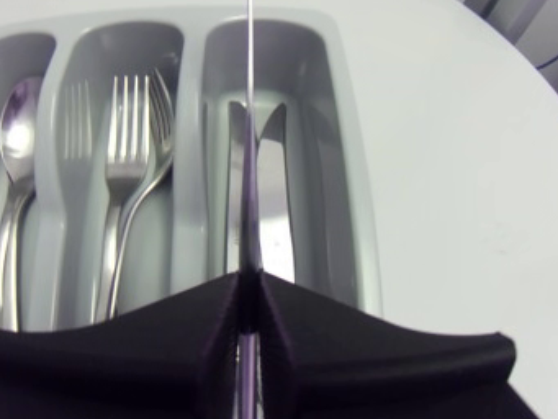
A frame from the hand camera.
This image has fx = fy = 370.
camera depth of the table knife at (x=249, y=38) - 16.3 centimeters
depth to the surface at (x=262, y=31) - 16.5 centimeters
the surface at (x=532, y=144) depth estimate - 23.2 centimeters
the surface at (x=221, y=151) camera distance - 18.6 centimeters
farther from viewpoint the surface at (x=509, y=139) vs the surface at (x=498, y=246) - The surface at (x=509, y=139)
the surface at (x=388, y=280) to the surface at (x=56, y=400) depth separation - 14.2 centimeters
